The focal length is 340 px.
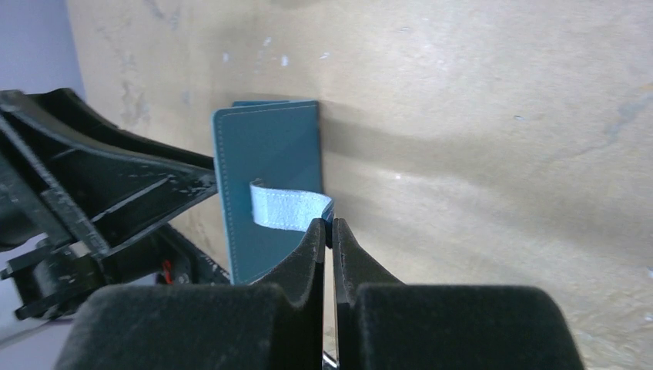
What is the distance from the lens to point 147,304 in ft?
0.11

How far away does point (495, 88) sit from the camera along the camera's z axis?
0.15 metres

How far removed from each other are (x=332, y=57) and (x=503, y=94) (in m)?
0.10

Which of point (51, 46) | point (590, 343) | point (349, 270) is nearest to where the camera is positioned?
point (349, 270)

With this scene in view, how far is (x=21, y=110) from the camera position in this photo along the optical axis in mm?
168

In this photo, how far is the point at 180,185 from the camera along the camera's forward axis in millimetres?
217

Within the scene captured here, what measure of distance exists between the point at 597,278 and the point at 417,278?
90 millimetres

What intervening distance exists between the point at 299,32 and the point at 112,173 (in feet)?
0.48

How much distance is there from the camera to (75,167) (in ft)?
0.63

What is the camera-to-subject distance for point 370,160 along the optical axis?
205mm

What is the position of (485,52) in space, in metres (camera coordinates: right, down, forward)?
(0.068, -0.061, 0.148)

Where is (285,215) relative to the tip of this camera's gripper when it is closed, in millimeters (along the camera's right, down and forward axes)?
(-23, -2, 24)

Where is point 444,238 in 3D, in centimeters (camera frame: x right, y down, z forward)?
(6.2, 2.7, 18.6)

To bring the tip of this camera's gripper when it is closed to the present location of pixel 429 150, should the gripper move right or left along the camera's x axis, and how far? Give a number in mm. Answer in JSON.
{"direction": "right", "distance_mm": 53}

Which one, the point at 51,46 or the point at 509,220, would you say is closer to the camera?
the point at 509,220

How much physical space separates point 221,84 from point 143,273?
29.3 cm

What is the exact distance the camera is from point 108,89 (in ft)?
1.53

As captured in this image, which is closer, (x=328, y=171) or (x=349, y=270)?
(x=349, y=270)

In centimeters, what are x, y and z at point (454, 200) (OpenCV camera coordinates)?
(6.4, 0.5, 17.6)

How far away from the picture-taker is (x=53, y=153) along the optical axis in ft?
0.60

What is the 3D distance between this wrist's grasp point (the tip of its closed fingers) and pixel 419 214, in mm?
67

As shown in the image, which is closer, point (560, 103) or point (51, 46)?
point (560, 103)

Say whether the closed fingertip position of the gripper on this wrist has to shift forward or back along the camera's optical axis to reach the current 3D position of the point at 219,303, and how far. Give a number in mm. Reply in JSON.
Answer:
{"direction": "back", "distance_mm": 117}

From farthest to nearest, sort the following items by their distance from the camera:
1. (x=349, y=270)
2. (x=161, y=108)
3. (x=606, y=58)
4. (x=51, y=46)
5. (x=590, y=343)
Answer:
(x=51, y=46) → (x=161, y=108) → (x=590, y=343) → (x=606, y=58) → (x=349, y=270)

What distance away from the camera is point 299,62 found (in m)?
0.22

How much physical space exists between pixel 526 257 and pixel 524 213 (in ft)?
0.07

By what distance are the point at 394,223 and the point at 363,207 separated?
0.078ft
